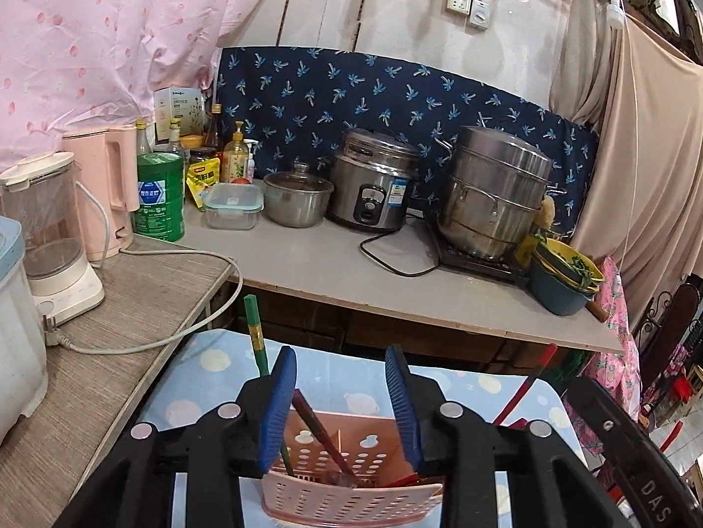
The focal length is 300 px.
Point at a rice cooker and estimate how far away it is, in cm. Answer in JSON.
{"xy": [375, 169], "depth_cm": 73.6}
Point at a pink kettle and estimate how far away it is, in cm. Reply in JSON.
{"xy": [104, 151], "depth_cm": 36.7}
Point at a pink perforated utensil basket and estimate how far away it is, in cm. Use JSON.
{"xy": [370, 444], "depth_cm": 24.8}
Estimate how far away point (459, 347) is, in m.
0.714
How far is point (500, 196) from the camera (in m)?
0.637
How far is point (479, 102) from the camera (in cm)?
83.2
